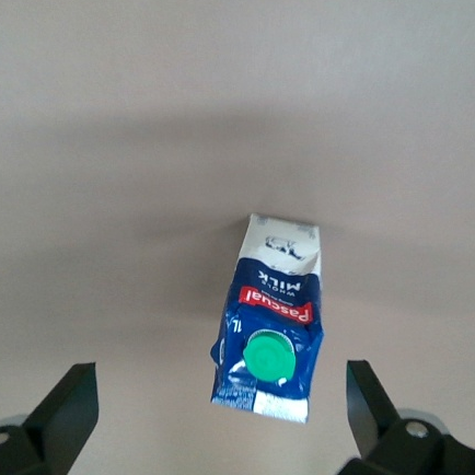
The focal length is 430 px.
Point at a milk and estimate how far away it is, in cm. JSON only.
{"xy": [269, 327], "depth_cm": 29.7}
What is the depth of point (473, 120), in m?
0.417
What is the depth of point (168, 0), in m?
0.407
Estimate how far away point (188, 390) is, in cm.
53.7
